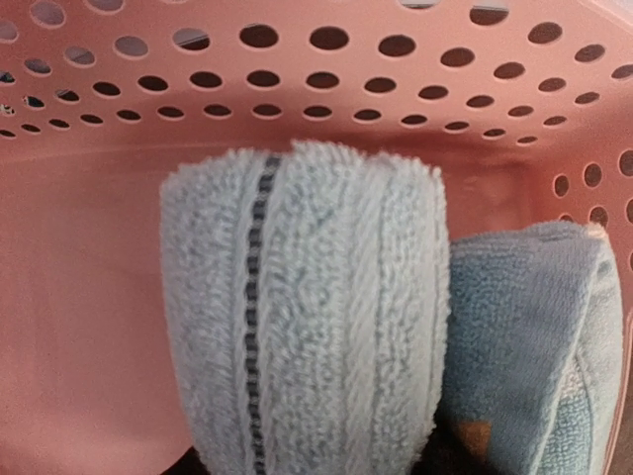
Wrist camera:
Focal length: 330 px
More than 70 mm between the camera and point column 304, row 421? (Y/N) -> N.
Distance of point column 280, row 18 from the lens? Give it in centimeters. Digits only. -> 5.8
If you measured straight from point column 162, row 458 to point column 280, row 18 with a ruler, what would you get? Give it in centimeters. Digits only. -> 14.4
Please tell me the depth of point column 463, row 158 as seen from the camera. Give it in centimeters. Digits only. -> 11.3
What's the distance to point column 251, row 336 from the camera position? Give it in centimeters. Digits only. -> 5.1
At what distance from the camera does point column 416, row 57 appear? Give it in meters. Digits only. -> 0.068
